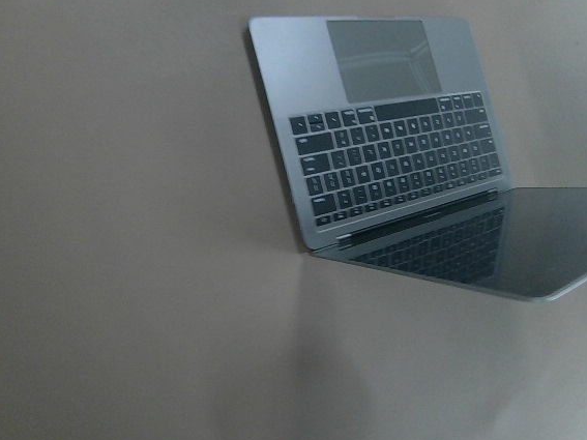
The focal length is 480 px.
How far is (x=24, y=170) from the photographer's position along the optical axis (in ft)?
1.04

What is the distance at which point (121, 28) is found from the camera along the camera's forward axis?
36.5 cm

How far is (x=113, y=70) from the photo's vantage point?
35.7cm

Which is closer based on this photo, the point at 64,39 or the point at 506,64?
the point at 64,39

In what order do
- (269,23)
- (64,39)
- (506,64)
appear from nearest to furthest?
(64,39) → (269,23) → (506,64)

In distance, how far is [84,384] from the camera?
12.46 inches

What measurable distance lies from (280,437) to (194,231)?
6.98 inches

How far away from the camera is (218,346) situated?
1.204 feet

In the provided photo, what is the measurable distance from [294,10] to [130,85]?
18.0 cm

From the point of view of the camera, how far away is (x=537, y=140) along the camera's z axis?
629 mm

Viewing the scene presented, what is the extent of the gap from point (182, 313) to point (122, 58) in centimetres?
19.6

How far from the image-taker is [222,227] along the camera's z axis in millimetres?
383

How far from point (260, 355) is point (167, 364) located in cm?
7.5

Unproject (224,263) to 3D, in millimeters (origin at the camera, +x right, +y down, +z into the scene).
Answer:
(-55, 34, 379)

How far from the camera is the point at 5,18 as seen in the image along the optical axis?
1.067 feet

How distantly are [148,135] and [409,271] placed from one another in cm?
21.5

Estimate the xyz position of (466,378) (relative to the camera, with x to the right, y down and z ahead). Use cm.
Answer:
(17.9, 16.4, 49.7)

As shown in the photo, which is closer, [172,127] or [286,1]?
[172,127]

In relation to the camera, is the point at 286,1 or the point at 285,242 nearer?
the point at 285,242

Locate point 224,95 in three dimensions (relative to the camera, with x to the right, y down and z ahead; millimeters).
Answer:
(-57, -103, 401)

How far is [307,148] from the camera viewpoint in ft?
1.40

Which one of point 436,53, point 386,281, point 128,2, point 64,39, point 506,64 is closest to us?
point 64,39

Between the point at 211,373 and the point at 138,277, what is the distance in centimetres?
9.0
